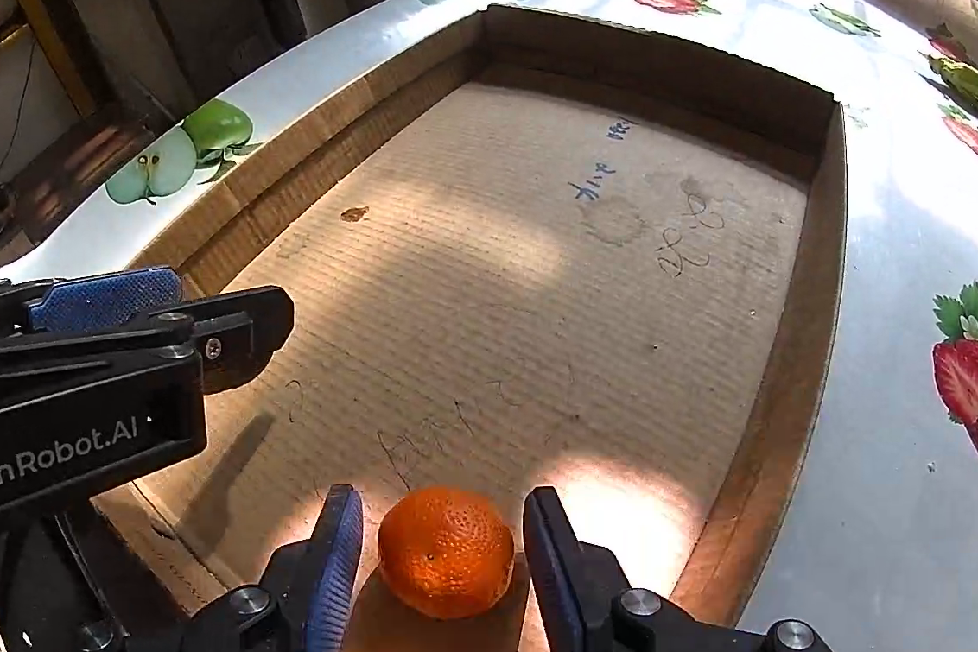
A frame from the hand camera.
What depth does the camera see the small orange fruit at (444, 542) at (inches)?
=> 4.3 inches
Would a 0.63 inches slot accommodate the small orange fruit at (444, 542) widthwise? (Y/N)
=> N
